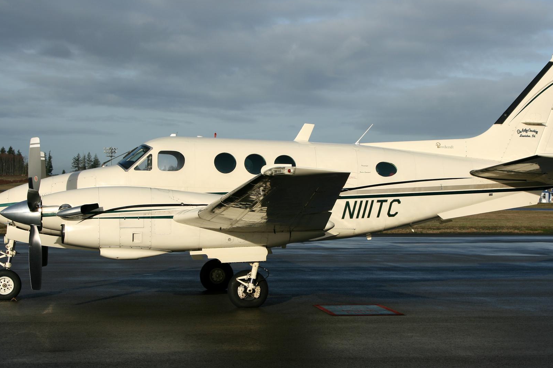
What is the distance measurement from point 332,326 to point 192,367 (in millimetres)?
2712

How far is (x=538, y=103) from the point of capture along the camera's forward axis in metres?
11.7

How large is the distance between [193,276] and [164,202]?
4268 millimetres

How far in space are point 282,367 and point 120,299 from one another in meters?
4.91

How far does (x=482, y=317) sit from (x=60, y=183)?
7773 mm

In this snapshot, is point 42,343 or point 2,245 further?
point 2,245

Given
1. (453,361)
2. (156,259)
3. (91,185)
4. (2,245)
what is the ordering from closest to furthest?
(453,361) < (91,185) < (156,259) < (2,245)

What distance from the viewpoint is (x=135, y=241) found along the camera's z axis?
887 centimetres

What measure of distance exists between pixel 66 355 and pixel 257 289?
359 centimetres

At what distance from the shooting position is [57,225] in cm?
873

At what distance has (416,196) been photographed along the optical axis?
10.8 m

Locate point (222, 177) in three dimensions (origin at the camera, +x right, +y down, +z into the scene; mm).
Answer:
(-1026, -125, 10250)

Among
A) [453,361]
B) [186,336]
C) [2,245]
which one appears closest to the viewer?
[453,361]

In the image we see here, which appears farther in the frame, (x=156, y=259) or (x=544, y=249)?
(x=544, y=249)

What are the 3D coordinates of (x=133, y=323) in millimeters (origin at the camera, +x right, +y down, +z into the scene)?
(-2095, 2060, 7947)

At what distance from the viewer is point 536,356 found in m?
6.36

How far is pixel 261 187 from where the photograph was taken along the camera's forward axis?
7535mm

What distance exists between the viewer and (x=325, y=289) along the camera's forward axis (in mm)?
10987

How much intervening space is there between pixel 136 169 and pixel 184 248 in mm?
1969

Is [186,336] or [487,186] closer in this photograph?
[186,336]

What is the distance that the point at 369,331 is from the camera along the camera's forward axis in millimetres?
7653

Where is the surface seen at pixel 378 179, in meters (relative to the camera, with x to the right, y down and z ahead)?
(2.05, -0.09, 10.67)

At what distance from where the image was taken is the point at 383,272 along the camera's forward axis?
1358 centimetres
